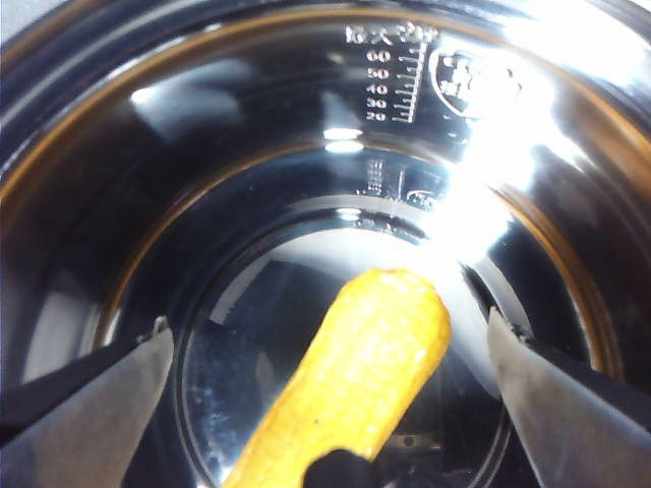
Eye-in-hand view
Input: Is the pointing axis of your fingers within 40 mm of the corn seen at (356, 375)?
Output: Yes.
